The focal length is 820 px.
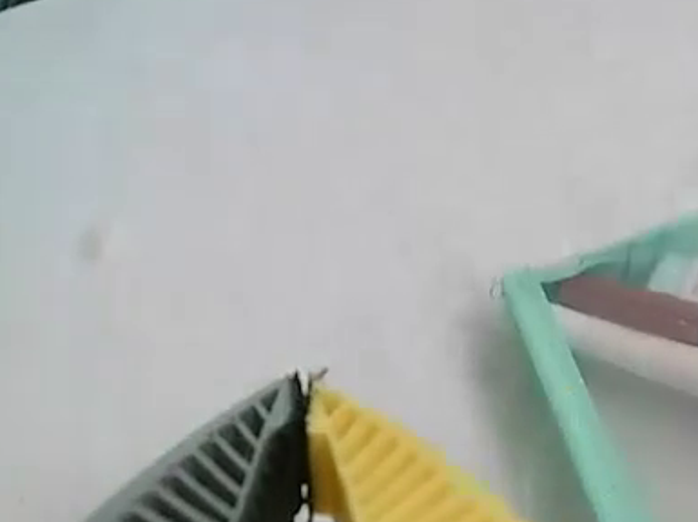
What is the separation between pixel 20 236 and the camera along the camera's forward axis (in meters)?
0.331

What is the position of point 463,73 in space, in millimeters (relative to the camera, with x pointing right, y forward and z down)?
(45, 320, -73)

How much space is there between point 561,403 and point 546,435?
11 mm

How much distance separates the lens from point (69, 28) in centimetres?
42.3

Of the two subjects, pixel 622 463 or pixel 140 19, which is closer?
pixel 622 463

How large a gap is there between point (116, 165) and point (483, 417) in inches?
7.76

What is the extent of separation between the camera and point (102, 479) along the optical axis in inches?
9.78

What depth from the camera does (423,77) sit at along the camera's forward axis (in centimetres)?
32.5

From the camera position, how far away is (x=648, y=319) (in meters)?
0.222

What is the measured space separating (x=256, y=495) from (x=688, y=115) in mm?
222

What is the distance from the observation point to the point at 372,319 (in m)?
0.258

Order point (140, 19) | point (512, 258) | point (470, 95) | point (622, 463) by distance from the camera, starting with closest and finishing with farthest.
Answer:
point (622, 463) < point (512, 258) < point (470, 95) < point (140, 19)

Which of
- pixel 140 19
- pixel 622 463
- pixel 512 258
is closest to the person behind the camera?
pixel 622 463

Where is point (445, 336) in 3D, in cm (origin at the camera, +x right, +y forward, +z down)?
(2.9, 24.7, 2.3)

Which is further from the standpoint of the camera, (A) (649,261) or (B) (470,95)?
(B) (470,95)

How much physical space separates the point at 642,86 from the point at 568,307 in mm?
101

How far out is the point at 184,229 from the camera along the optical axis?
309 millimetres

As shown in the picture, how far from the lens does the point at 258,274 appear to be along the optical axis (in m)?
0.284

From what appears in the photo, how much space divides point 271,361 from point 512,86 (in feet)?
0.454

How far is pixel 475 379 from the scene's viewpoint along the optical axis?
234 millimetres

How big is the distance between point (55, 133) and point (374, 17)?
0.152m

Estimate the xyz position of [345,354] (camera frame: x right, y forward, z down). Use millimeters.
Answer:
(-1, 253, 29)

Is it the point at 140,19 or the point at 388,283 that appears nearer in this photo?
the point at 388,283
